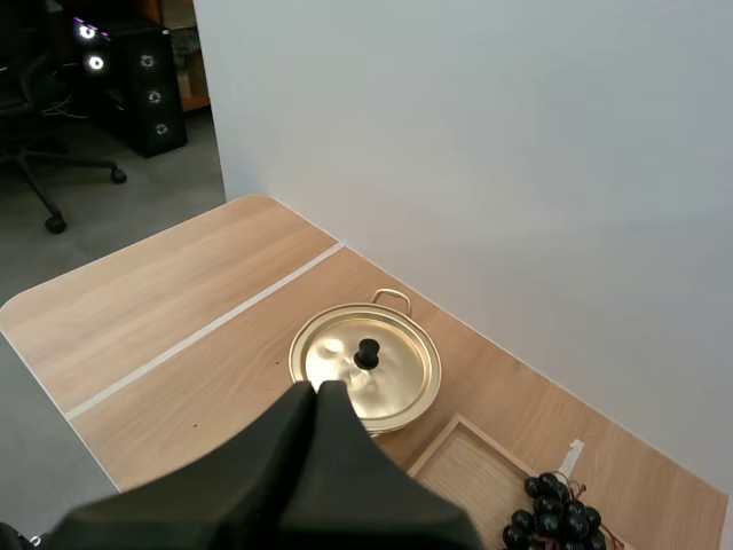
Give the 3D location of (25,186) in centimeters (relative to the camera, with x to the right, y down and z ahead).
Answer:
(-148.9, -40.4, 190.4)

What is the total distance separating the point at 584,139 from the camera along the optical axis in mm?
422

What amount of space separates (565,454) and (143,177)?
211.2 centimetres

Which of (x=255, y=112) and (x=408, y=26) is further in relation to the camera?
(x=255, y=112)

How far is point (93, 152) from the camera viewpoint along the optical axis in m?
2.156

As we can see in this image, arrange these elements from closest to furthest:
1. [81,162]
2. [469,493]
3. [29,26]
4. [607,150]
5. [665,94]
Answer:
[665,94]
[607,150]
[469,493]
[29,26]
[81,162]

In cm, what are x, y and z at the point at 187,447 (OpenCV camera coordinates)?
(-19.6, 18.1, 47.5)

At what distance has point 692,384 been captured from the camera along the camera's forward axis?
46.9 centimetres

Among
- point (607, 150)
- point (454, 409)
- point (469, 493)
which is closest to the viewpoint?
point (607, 150)

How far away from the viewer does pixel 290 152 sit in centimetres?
72.6

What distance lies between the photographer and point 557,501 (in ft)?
1.410

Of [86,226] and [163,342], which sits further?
[86,226]

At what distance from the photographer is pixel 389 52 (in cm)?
51.4

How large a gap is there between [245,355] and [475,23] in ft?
1.506

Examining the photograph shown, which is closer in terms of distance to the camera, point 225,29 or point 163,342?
point 163,342

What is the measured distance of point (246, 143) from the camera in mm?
795

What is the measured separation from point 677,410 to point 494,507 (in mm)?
238

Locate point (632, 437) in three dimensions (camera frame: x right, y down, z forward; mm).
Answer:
(328, 196, 547)

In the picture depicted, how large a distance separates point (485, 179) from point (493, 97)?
91 millimetres

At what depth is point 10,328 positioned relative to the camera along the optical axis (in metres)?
0.558

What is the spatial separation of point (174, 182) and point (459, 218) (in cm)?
183.7

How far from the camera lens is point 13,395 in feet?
4.131

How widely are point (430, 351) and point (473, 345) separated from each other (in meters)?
0.136
